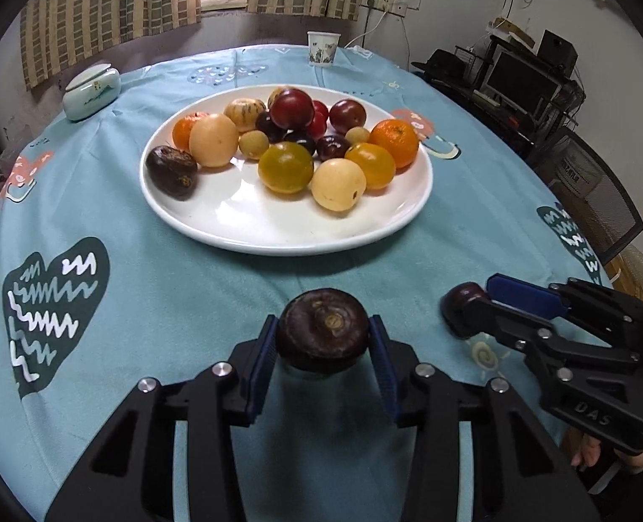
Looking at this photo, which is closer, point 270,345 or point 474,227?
point 270,345

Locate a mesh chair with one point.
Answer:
(596, 207)

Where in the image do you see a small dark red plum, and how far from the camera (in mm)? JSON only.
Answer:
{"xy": [459, 296], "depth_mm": 135}

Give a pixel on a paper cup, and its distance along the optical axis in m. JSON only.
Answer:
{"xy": [322, 49], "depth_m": 0.415}

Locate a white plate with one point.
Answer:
(280, 239)

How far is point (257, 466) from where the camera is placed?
9.5 centimetres

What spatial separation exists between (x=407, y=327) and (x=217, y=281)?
12.2cm

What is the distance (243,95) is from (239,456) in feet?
1.10

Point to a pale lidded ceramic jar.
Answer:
[91, 91]

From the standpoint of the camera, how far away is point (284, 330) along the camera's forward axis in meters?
0.11

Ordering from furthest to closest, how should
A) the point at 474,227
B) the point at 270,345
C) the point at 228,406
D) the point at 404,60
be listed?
the point at 404,60, the point at 474,227, the point at 270,345, the point at 228,406

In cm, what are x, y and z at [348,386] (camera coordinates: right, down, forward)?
(1.5, 6.7, 12.7)

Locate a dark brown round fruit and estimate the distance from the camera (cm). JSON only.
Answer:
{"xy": [322, 324], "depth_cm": 10.7}

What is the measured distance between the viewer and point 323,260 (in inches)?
6.72

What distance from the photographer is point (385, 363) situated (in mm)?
86

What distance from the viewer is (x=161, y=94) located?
12.49 inches

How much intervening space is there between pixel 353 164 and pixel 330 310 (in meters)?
0.11

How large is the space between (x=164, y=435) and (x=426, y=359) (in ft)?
0.46

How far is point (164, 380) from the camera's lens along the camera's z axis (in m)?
0.11

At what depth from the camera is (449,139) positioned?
0.31 m

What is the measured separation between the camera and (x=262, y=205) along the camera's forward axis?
0.19 meters

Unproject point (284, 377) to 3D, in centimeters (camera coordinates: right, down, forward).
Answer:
(-2.0, 6.1, 12.5)

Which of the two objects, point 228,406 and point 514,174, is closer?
point 228,406
